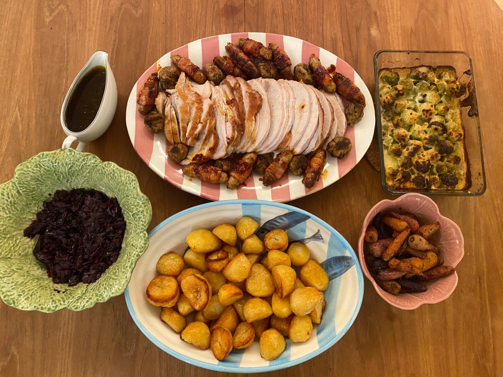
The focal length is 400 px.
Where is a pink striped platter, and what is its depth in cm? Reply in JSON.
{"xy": [251, 185], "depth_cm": 72.4}
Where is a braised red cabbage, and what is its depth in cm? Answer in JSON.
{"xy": [78, 235], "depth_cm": 58.0}
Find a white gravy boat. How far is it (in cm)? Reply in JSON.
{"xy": [104, 107], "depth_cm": 68.9}
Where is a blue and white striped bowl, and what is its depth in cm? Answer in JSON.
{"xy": [248, 357], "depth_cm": 58.7}
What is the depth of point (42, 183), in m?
0.587
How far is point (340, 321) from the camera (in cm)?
59.7
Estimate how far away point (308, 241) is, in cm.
63.9
